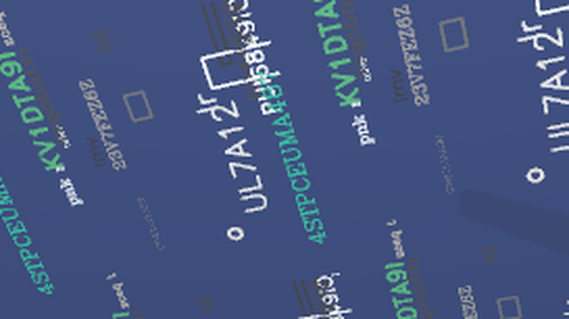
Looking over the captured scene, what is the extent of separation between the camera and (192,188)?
7.41 inches

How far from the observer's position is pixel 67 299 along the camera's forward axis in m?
0.207

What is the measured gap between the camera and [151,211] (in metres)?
0.192

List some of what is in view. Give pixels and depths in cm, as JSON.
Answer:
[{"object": "book", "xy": [417, 86], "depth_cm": 17.0}]

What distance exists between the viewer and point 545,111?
0.556 feet
